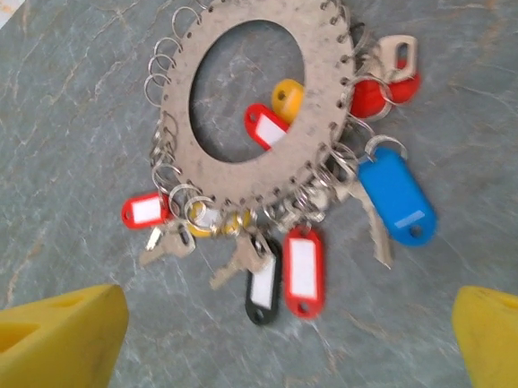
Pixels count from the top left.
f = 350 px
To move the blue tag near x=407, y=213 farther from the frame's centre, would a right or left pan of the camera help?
left
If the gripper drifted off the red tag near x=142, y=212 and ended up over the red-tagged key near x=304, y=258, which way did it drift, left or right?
right
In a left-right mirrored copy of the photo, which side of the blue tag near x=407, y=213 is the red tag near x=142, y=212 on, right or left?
right
